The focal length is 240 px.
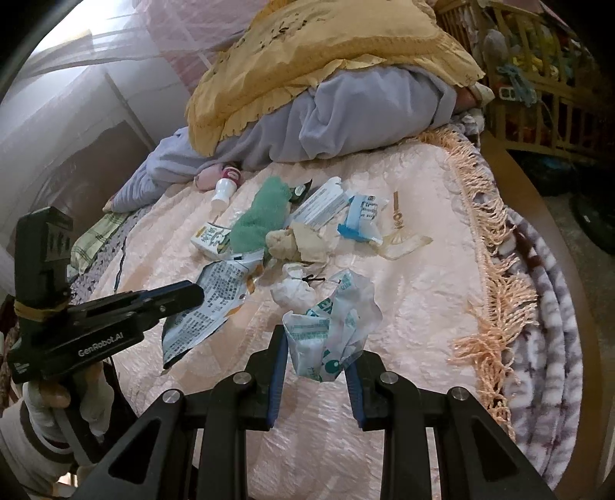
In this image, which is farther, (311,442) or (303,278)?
(303,278)

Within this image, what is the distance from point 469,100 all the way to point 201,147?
0.613 m

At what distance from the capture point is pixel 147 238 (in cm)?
59.0

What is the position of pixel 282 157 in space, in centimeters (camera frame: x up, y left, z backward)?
(22.9, 5.4, -43.2)

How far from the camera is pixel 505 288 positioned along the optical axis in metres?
0.142

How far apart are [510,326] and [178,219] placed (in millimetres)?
661

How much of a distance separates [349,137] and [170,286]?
0.986 feet

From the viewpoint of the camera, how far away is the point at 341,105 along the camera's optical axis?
0.267 m

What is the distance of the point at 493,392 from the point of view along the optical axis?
0.105m

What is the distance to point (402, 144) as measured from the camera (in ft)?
1.040

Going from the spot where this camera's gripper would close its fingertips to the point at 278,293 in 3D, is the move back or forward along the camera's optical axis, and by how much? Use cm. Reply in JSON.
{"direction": "forward", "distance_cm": 8.2}

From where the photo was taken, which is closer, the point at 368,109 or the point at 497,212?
the point at 497,212

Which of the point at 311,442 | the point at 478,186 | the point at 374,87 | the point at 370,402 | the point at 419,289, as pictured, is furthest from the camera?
the point at 374,87

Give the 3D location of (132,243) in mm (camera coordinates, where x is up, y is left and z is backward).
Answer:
(99, 596, -633)

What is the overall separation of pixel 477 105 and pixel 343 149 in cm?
29.3

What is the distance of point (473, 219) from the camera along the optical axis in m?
0.192

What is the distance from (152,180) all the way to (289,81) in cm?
81.0

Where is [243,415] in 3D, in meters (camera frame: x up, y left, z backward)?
(-0.046, 0.021, -0.064)

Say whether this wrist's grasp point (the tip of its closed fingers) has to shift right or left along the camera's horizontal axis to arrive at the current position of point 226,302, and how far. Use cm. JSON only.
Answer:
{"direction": "left", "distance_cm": 6.7}

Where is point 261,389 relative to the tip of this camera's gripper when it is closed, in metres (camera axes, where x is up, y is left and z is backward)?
(-0.004, 0.018, 0.054)

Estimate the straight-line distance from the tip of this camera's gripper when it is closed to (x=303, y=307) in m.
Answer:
0.083

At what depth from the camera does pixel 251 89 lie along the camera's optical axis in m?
0.355

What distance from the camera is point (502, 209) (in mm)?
177

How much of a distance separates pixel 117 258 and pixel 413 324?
0.904 metres

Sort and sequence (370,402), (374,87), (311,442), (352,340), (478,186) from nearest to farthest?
1. (370,402)
2. (352,340)
3. (311,442)
4. (478,186)
5. (374,87)

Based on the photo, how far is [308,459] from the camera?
13.0cm
